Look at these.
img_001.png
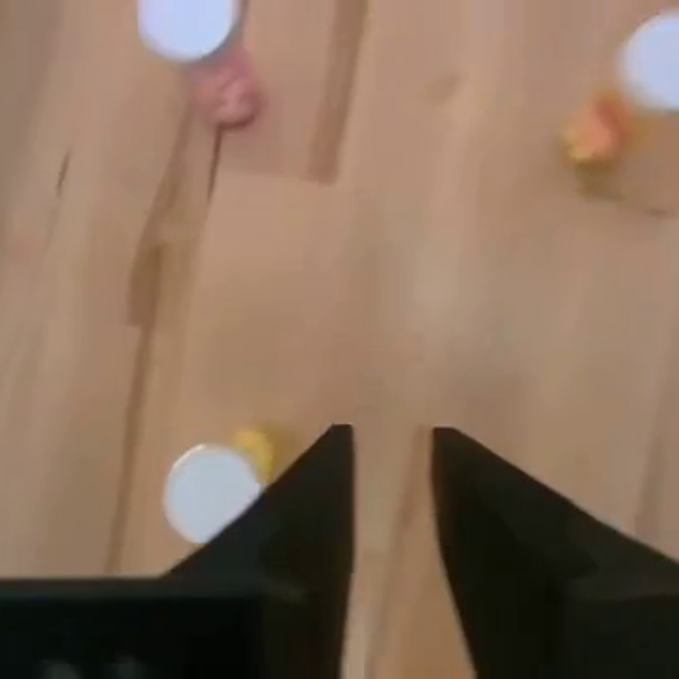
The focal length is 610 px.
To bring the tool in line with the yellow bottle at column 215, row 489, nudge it left.
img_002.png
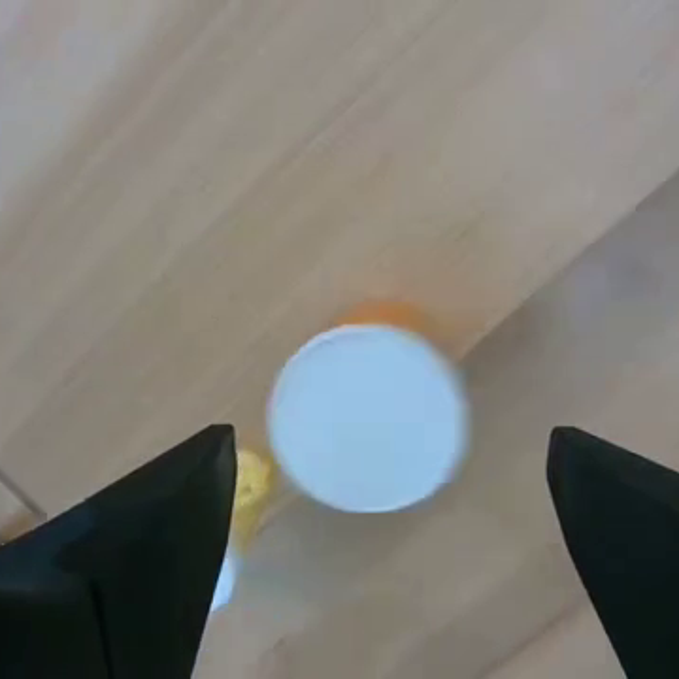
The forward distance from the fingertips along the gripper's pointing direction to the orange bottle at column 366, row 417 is 3.2 centimetres.
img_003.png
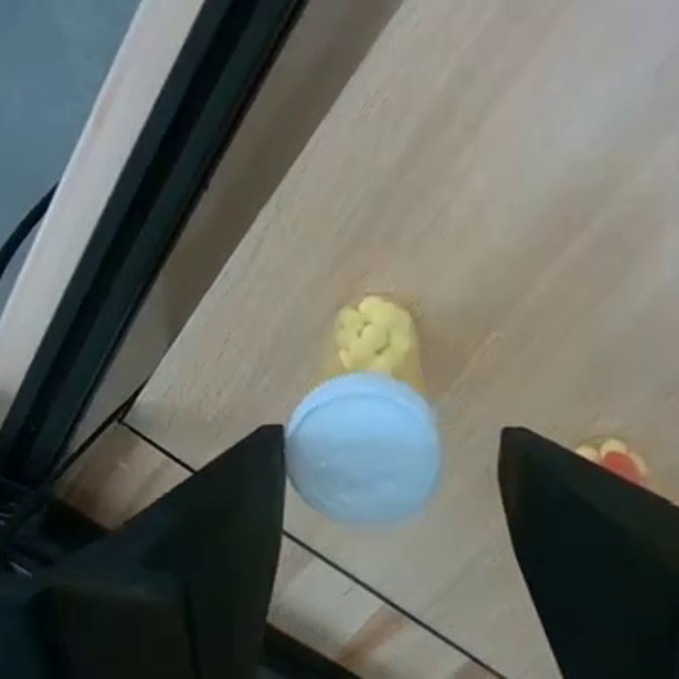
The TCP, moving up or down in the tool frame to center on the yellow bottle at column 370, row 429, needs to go 0.9 centimetres up.
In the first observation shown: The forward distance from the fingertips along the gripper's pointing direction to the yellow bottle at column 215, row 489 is 4.4 centimetres.
